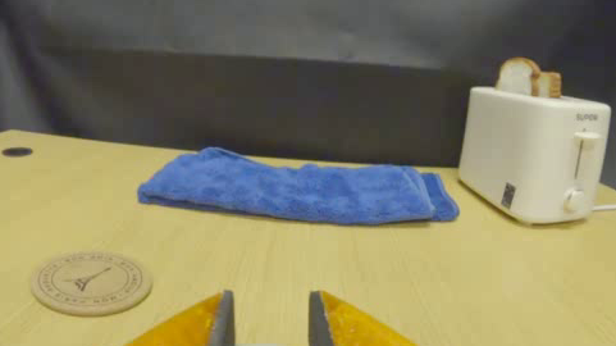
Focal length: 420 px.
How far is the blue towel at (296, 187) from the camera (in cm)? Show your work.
Actual size ≈ 37.0 cm
Edge pixels: (154, 175), (454, 202)
Size in the image = √((454 − 154)² + (202 − 175)²) = 301 px
Depth = focal length × actual size / size in the image = 420 × 37.0 / 301 = 51.6 cm
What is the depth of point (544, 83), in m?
0.459
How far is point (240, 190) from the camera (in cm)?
48.5
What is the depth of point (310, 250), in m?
0.370
